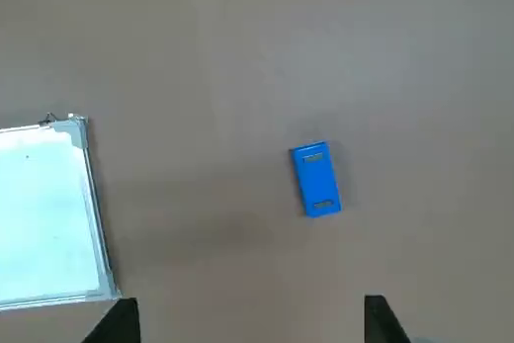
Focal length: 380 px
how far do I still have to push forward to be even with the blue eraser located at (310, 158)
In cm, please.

41.7 cm

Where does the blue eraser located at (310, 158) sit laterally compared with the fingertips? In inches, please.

2.3 in to the right

